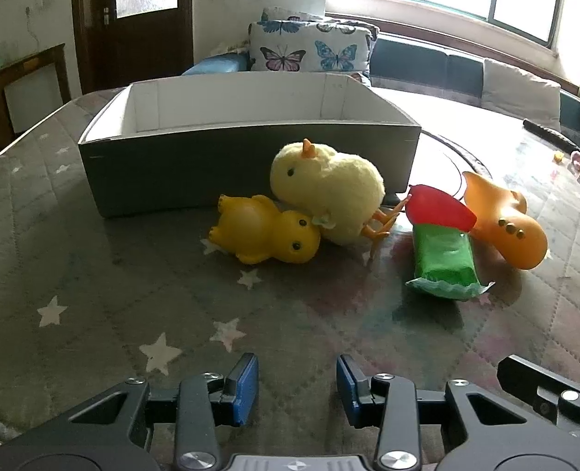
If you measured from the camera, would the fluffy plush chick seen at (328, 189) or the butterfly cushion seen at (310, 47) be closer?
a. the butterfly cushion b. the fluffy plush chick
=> b.
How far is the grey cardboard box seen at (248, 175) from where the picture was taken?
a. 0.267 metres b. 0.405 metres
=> a.
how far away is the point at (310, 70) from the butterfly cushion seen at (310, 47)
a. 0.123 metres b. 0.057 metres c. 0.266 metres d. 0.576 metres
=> a.
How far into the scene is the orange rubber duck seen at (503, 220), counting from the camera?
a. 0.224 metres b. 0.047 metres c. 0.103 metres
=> a.
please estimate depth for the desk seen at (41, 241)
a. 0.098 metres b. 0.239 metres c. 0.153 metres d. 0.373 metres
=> b.
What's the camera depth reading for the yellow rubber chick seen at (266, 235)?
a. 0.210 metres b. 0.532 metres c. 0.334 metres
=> a.
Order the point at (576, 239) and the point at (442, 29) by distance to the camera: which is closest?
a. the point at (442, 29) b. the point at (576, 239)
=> b.
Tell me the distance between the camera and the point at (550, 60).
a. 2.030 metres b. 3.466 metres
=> a.
